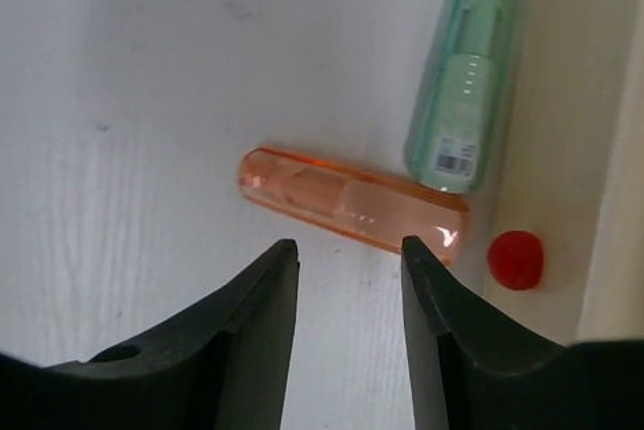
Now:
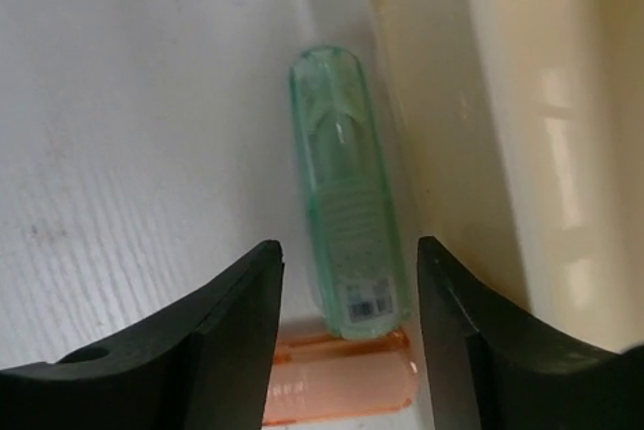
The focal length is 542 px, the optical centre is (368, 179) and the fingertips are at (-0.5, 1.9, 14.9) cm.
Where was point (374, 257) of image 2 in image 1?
[473, 124]
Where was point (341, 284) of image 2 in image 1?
[440, 135]
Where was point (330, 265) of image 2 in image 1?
[438, 118]
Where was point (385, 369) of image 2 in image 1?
[445, 222]
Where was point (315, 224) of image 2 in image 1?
[439, 80]
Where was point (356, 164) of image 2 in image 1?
[488, 47]
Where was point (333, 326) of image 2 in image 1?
[417, 169]
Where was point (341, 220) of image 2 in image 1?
[460, 85]
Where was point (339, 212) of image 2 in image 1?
[460, 78]
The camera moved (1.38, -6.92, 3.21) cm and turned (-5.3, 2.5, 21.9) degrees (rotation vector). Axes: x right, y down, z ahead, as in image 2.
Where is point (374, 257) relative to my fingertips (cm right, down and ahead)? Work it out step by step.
In image 1: (473, 124)
Lens distortion: small
With the camera's turn undone = (473, 124) rotated by (5.3, -2.5, -21.9) degrees = (413, 43)
Parallax in y = 43 - 257 = -214 px
Pixels from centre = 43 - 179 = -136 px
Depth = (focal length * move down - pixels from centre * move ahead) / parallax = (542 * (-6.92) - (-136) * 3.21) / (-214) = (-3750.64 - (-436.56)) / (-214) = -3314.08 / (-214) = 15.5 cm
Right of the camera = (x - centre x) * depth / focal length = (374 - 368) * 15.5 / 542 = 0.2 cm
Down from the camera = (y - centre y) * depth / focal length = (257 - 179) * 15.5 / 542 = 2.2 cm
From the fingertips = (right, down, depth) - fingertips = (0.2, 2.2, 15.5) - (-0.5, 1.9, 14.9) = (0.7, 0.3, 0.6) cm
Between the fingers? yes
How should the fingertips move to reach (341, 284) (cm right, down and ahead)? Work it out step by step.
In image 1: (440, 135)
Lens distortion: small
With the camera's turn undone = (440, 135) rotated by (5.3, -2.5, -21.9) degrees = (386, 66)
Parallax in y = 66 - 284 = -218 px
Pixels from centre = 66 - 179 = -113 px
Depth = (focal length * move down - pixels from centre * move ahead) / parallax = (542 * (-6.92) - (-113) * 3.21) / (-218) = (-3750.64 - (-362.73)) / (-218) = -3387.91 / (-218) = 15.5 cm
Right of the camera = (x - centre x) * depth / focal length = (341 - 368) * 15.5 / 542 = -0.8 cm
Down from the camera = (y - centre y) * depth / focal length = (284 - 179) * 15.5 / 542 = 3.0 cm
From the fingertips = (right, down, depth) - fingertips = (-0.8, 3.0, 15.5) - (-0.5, 1.9, 14.9) = (-0.3, 1.1, 0.6) cm
Between the fingers? maybe
